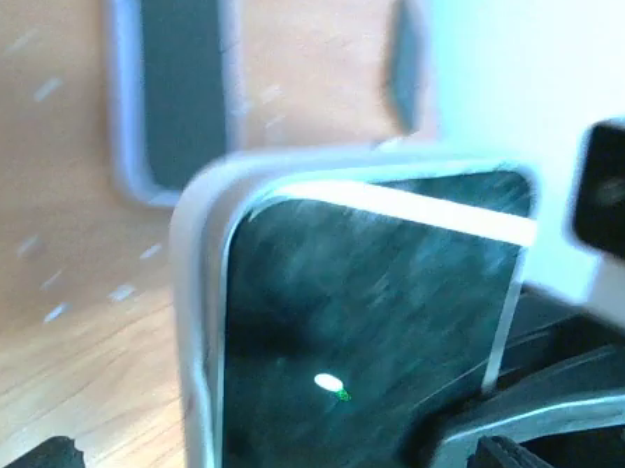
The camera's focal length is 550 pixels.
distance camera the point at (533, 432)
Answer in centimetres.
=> Estimated at 13.2 centimetres.
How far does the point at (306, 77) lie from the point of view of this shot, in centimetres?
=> It's about 40.7 centimetres away.
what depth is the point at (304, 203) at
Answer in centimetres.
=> Depth: 8.6 centimetres.
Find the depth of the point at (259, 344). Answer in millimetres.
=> It's 93 millimetres away.
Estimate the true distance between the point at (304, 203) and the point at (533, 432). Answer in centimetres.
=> Just about 8.8 centimetres.
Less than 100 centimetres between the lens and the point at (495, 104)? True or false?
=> true
